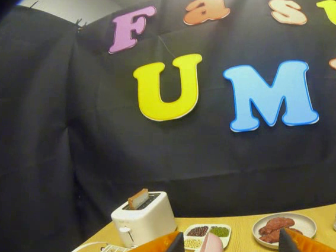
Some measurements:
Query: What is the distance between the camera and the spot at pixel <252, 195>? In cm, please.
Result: 67.8 centimeters.
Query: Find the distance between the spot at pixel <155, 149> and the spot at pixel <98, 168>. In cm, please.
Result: 37.5 centimeters.
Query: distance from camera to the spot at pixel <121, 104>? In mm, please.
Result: 951 millimeters.
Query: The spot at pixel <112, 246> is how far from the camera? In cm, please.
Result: 44.7 centimeters.
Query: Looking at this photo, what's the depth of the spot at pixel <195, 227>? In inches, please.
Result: 23.4 inches.
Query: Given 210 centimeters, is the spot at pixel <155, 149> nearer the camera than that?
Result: Yes.
